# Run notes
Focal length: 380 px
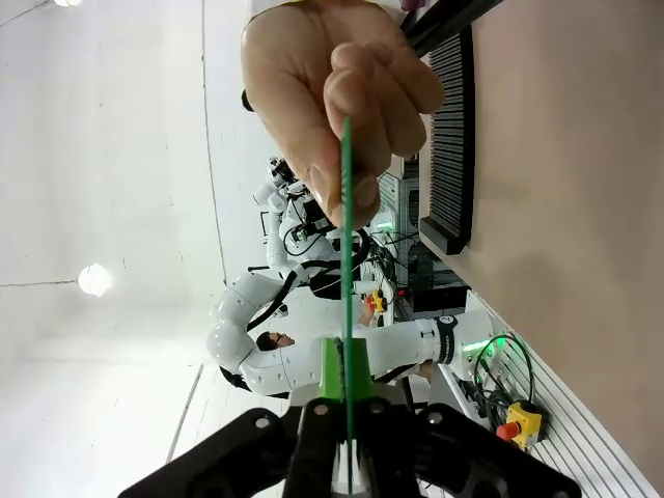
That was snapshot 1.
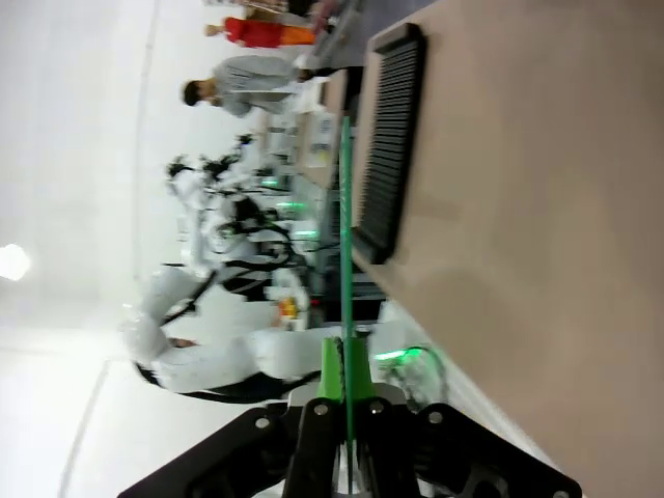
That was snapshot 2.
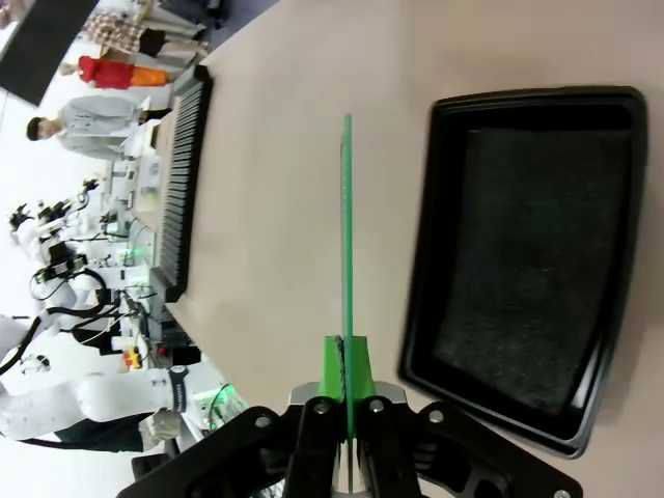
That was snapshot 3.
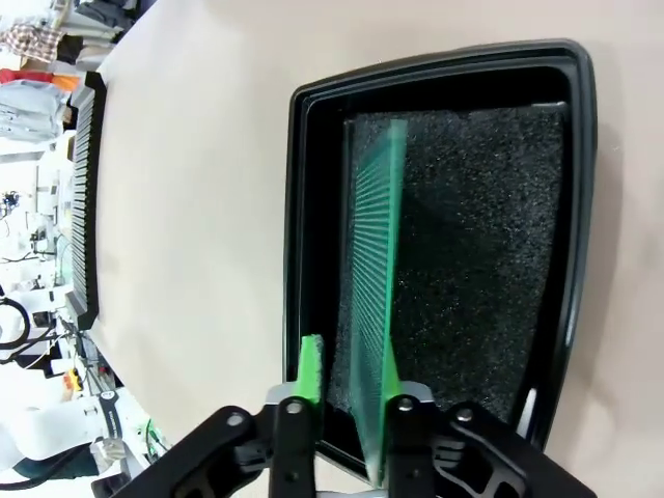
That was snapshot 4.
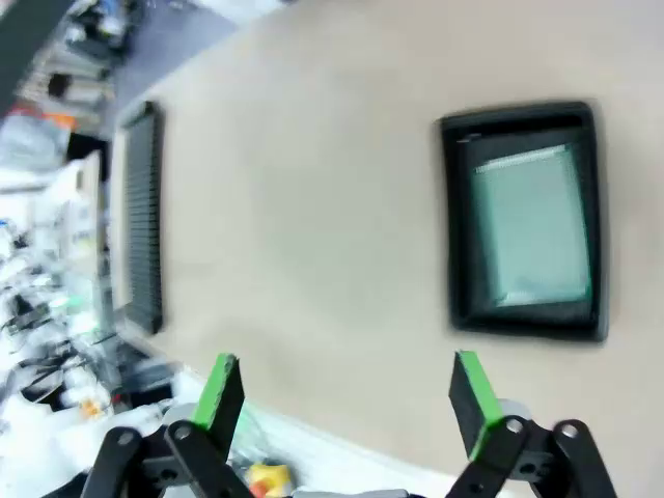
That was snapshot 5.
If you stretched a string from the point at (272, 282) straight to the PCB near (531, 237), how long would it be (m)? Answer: 0.33 metres
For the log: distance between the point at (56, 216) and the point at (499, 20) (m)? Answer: 2.72 metres
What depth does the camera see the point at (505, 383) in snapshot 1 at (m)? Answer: 0.83 metres
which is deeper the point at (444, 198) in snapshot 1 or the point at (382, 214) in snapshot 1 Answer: the point at (382, 214) in snapshot 1
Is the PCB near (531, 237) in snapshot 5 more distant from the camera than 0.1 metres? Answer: yes
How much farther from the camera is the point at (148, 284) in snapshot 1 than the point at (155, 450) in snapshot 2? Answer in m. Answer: 2.30 metres
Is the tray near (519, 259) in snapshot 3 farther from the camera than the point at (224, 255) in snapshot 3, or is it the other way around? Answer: the point at (224, 255) in snapshot 3
